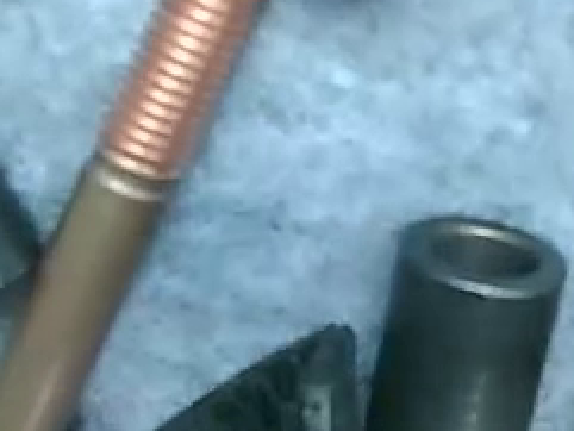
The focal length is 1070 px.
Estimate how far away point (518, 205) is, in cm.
11.7
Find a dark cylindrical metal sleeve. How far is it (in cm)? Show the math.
Position in the image: (477, 289)
Edge pixels: (376, 377), (532, 408)
Apparent span = √((532 − 376)² + (408 − 377)²) = 159 px
Physical span ≈ 1.7 cm
Distance from the camera = focal length × physical span ÷ apparent span = 1070 × 1.7 ÷ 159 = 11.4 cm
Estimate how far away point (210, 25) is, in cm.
10.4
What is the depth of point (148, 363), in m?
0.125
